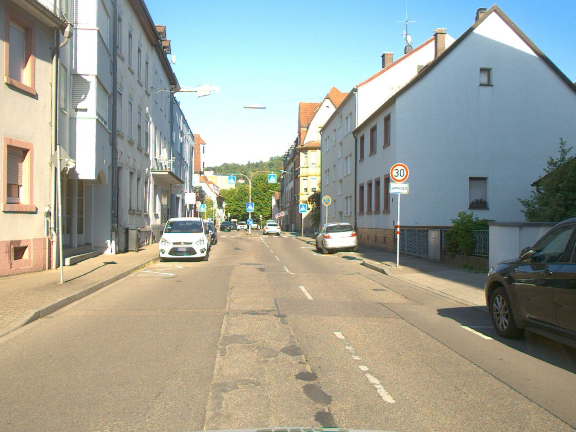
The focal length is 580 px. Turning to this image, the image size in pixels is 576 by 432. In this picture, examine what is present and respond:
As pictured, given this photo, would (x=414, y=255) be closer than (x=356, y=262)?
No

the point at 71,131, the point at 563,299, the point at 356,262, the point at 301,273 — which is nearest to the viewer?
the point at 563,299

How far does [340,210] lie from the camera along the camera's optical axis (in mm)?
44635

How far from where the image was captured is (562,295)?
21.7ft

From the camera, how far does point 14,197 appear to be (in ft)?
48.7

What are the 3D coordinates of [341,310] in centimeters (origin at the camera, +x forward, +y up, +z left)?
(987, -152, -90)

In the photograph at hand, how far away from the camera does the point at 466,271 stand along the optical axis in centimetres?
1699

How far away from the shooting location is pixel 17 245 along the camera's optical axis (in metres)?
14.4

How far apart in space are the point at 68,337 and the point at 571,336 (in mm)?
6043

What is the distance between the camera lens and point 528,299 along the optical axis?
7385mm

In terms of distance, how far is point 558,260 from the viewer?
6.83 metres

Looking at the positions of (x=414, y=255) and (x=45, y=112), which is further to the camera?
(x=414, y=255)

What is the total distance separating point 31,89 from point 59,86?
182cm

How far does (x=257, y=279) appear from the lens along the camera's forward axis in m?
14.7

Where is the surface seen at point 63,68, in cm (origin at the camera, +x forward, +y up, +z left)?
(1756, 430, 687)

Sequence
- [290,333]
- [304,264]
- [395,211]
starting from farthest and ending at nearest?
[395,211] > [304,264] > [290,333]

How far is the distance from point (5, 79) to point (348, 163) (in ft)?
96.3

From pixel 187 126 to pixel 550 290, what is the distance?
2086 inches

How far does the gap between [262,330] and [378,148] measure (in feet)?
80.8

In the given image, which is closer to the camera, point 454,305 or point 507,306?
point 507,306

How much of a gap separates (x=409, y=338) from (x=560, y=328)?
1807 mm

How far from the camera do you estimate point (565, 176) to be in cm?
1827

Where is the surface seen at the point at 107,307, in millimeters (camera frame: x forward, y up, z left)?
(10149, -1538, 3180)
